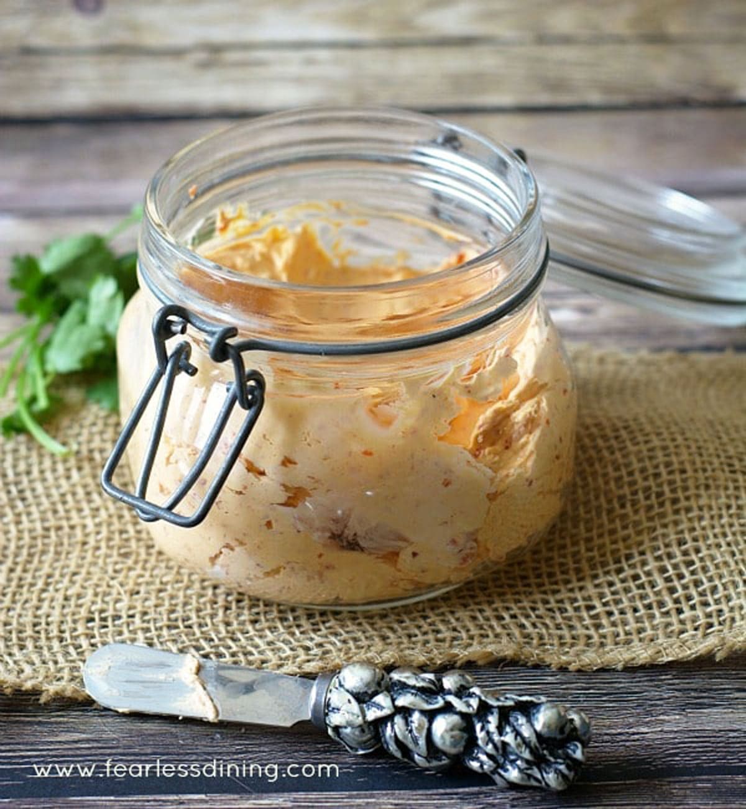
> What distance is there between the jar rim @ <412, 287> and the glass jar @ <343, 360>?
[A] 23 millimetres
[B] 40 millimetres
[A] 23 millimetres
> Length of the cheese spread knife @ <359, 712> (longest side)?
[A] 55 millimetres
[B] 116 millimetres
[B] 116 millimetres
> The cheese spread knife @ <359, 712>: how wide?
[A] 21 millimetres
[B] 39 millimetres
[A] 21 millimetres
